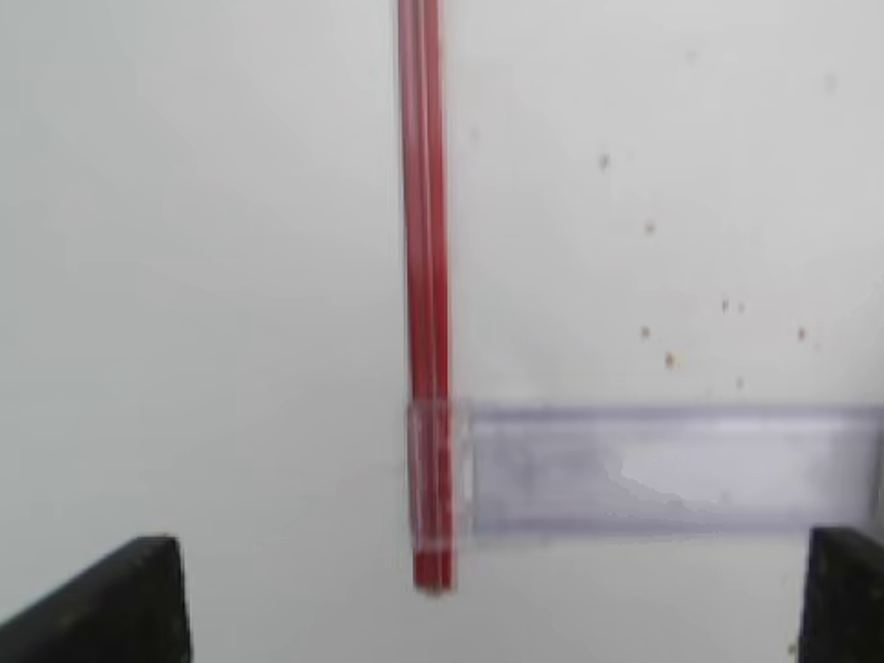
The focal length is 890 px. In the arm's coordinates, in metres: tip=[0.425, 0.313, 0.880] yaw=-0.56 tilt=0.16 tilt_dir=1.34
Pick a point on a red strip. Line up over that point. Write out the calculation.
Red strip: pixel (424, 189)
Where the gripper would land: (512, 396)
Gap right in the image ~ -0.022 m
Gap up in the image ~ 0.054 m
Image right, in the arm's axes = (cos(yaw), sin(yaw)) = (cos(-0.56), sin(-0.56)) = (0.847, -0.531)
Image up, in the arm's axes = (-sin(yaw), cos(yaw)) = (0.531, 0.847)
Move = gap right * image right + gap up * image up = -0.022 * (0.847, -0.531) + 0.054 * (0.531, 0.847) = (0.010, 0.057) m
New position = tip + move = (0.425, 0.313) + (0.010, 0.057) = (0.435, 0.370) m
Distance to move = sqrt(0.010**2 + 0.057**2) = 0.058 m
Lined up to begin with (within 0.02 m)? 0.058 >= 0.02, so no
